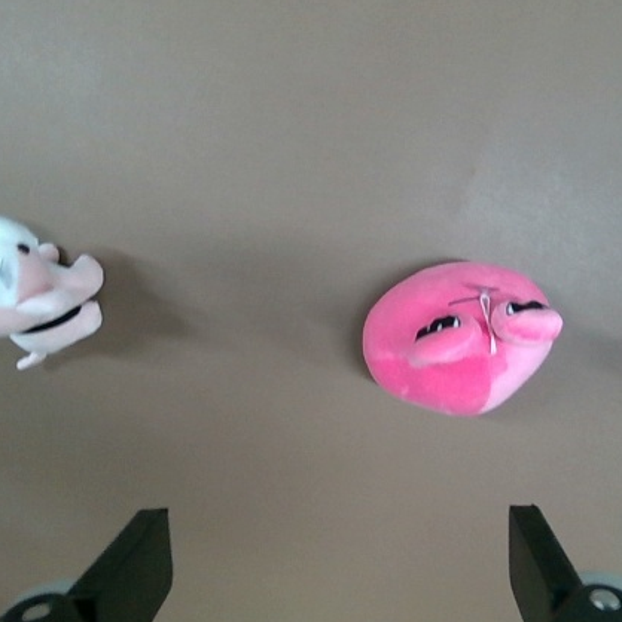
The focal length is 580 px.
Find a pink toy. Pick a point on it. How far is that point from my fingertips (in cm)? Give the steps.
Where the fingertips would meet: pixel (340, 515), depth ≈ 16.4 cm
Pink toy: pixel (462, 332), depth ≈ 45.8 cm
Ahead = object depth - fingertip depth = 45.8 - 16.4 = 29.4 cm
Right of the fingertips ≈ 7.7 cm
Down from the fingertips ≈ -3.9 cm
Total distance = √(ahead² + right² + down²) = √(29.4² + 7.7² + (-3.9)²) = 30.6 cm
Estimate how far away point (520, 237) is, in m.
0.636
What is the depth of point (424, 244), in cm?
64.1
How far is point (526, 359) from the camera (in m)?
0.526
